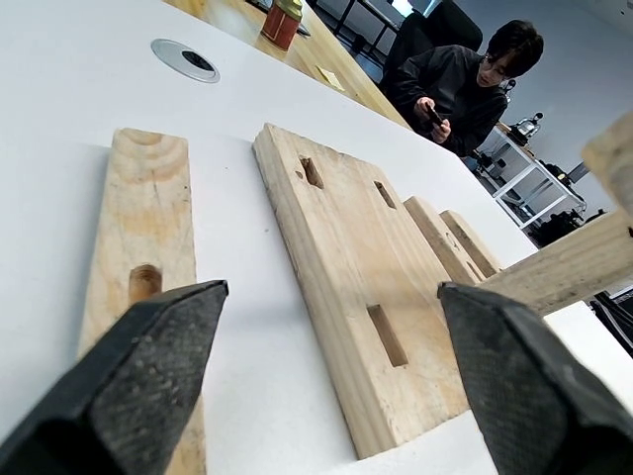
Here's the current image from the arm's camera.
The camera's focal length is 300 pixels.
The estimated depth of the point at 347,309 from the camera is 0.161 meters.
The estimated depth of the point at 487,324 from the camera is 0.070 meters.
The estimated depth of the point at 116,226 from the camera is 0.128 meters.
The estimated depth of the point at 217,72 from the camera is 0.300 meters.
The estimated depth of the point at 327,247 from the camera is 0.184 meters.
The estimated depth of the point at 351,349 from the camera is 0.152 meters.
